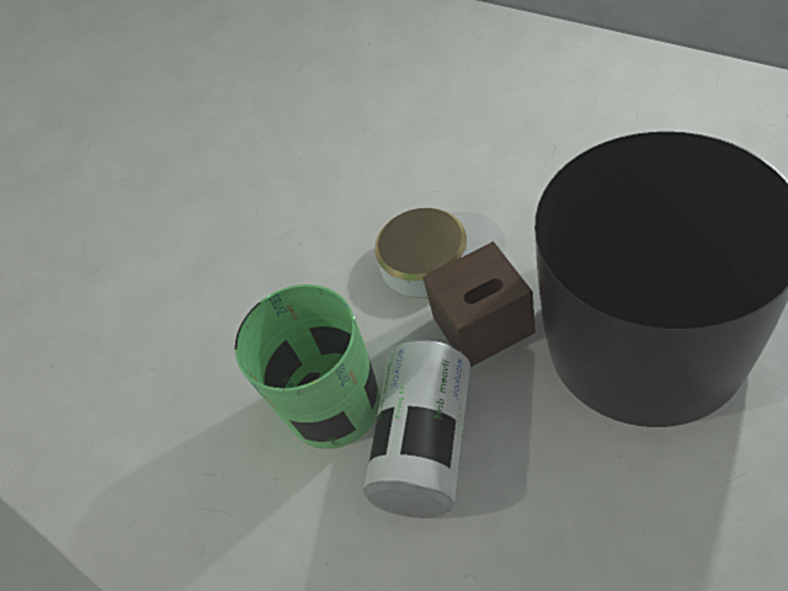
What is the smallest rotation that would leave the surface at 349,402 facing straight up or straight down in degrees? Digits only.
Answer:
88
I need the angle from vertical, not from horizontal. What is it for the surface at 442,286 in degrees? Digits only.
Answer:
90
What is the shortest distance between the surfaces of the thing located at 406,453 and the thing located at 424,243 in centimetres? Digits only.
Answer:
7.7
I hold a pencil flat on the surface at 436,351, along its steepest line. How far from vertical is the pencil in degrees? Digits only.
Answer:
70
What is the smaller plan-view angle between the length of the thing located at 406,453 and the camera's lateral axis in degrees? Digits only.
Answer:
81
